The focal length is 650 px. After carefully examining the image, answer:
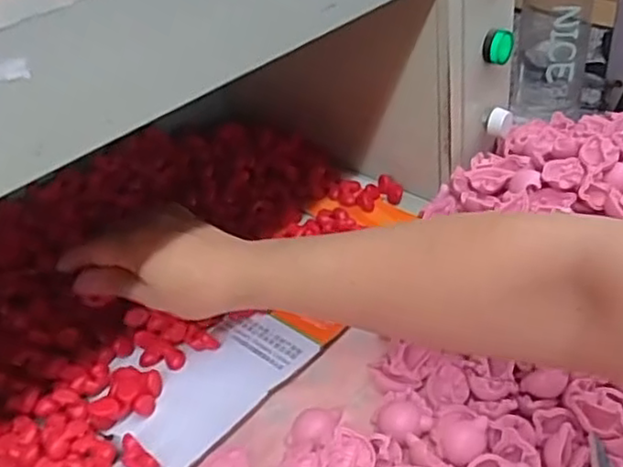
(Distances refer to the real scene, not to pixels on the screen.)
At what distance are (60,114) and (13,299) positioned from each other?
0.272 m

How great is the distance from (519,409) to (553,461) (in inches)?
1.46

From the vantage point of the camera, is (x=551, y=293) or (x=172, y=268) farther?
(x=172, y=268)

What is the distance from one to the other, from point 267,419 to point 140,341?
0.358 feet

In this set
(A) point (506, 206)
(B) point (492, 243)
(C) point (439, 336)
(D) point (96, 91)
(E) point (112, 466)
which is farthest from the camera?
(A) point (506, 206)

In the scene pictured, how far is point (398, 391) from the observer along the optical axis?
1.385 ft

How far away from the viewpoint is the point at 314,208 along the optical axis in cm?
59.1

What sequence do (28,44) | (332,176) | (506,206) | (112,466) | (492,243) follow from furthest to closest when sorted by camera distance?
(332,176) > (506,206) > (112,466) > (492,243) > (28,44)

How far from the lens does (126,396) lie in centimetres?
43.1

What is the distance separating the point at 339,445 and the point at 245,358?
4.62 inches

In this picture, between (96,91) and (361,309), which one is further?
(361,309)

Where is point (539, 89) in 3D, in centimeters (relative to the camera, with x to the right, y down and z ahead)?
(25.7, -16.3, 70.8)

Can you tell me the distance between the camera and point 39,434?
1.379 ft

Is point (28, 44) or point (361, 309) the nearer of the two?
point (28, 44)

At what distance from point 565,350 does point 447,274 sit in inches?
2.86

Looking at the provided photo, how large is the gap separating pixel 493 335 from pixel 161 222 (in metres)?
0.226

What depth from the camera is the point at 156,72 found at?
31.1 cm

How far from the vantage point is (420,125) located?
1.782ft

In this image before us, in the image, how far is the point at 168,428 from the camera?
43.0cm

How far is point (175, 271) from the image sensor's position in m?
0.415

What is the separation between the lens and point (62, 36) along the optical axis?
0.276 m

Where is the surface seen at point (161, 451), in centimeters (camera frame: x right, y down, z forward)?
(-8.9, 13.2, 41.3)

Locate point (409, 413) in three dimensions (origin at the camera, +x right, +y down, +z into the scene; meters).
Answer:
(0.062, 0.112, 0.403)
